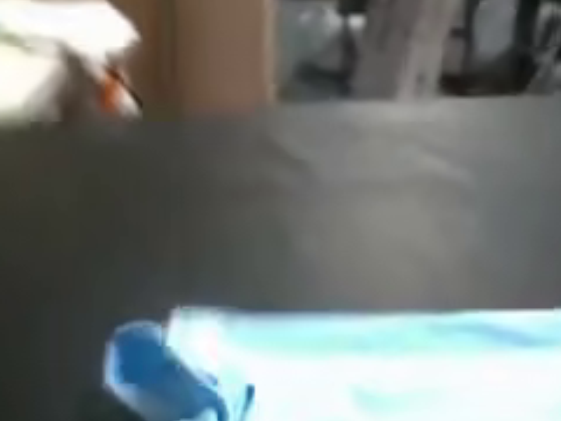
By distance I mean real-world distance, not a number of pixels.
The segment joining the point at <118, 68> and the point at <370, 61> has a length of 75 in.
The photo places the point at <118, 68> at a depth of 47 in.
The camera is separated from the point at <115, 71> by 46 in.
From the lens, the point at <351, 230> is about 16 in away.
From the viewpoint of this photo, the point at <449, 136> is 21 in away.
In camera coordinates, the point at <370, 61> has a depth of 117 in.
